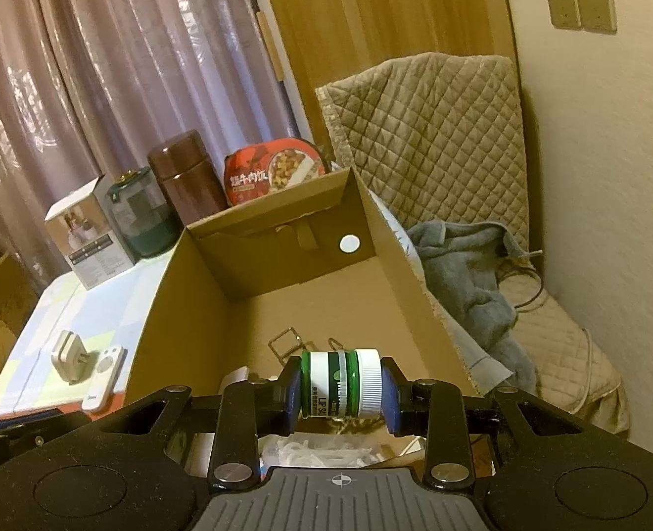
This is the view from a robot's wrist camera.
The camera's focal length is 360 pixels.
1. So how far away from us is the spot at (393, 28) in this picture? I need it in centimeters.
61.9
2. Quick one: the spot at (609, 167) nearer the lens than the spot at (379, 242)?
No.
3. Taking depth into account, what's the distance between the spot at (518, 342) and the spot at (613, 169)? I need it in centimeters.
39.1
4. Find the difference in distance from the camera, the spot at (417, 30) versus the spot at (613, 169). I need it in centimeters.
10.2
5. Tell me the distance from the viewpoint to the spot at (417, 2). I need it in centimeters.
59.1
6. Say the depth of the spot at (518, 342). I need it in centimeters.
65.1
7. dist the spot at (609, 167) to the spot at (417, 30)? I need it in centimeters.
46.1
